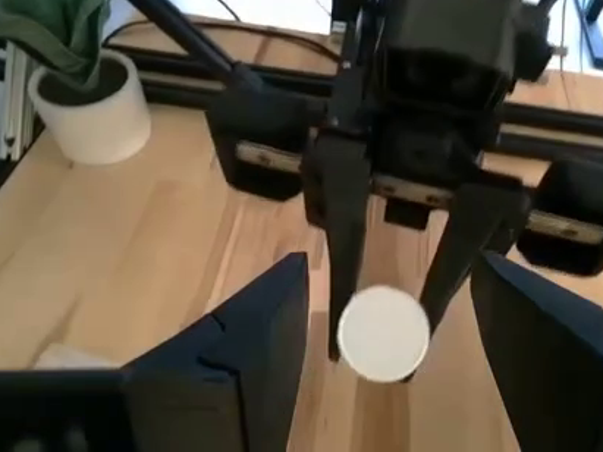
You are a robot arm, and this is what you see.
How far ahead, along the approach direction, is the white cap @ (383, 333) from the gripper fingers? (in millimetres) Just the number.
14

